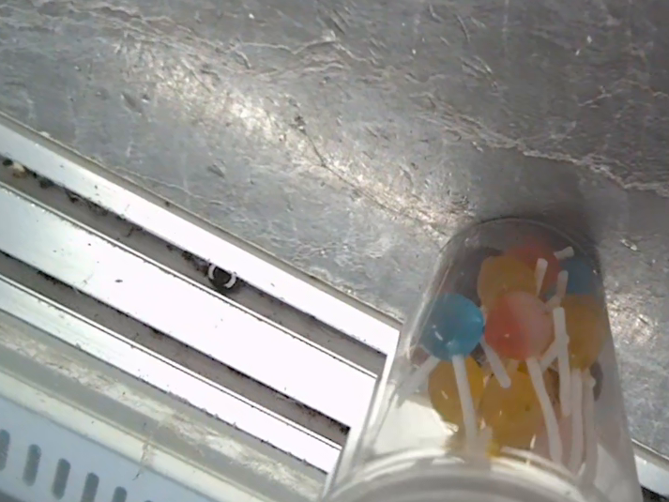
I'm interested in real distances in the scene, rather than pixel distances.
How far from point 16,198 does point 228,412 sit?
3.55 inches

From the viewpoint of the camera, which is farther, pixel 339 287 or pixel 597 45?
pixel 339 287

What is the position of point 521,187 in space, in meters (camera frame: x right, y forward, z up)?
(0.053, 0.171, 0.017)

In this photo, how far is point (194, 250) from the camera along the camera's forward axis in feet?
0.70

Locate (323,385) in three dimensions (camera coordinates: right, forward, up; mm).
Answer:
(-1, 214, -41)

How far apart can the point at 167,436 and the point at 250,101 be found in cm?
11.3

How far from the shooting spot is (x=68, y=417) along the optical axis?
0.25 metres

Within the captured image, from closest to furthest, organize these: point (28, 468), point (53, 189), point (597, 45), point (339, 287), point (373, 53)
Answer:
point (597, 45)
point (373, 53)
point (339, 287)
point (53, 189)
point (28, 468)

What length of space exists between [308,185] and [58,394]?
4.60 inches

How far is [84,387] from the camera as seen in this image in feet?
0.80

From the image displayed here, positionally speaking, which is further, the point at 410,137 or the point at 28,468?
the point at 28,468

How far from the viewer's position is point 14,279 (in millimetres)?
241

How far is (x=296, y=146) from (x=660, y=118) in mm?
103

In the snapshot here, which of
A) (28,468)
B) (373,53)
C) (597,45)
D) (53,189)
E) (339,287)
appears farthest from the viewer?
(28,468)

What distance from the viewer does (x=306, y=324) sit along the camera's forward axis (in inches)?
8.22

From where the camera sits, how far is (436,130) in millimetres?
175

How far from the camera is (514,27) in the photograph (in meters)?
0.16

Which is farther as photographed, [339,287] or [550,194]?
[339,287]

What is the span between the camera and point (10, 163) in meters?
0.23

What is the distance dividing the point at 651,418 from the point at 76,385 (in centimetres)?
19.1

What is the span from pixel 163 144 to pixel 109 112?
0.02 metres

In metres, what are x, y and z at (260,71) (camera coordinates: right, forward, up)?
(-0.018, 0.188, 0.047)

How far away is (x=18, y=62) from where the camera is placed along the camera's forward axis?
0.698 feet
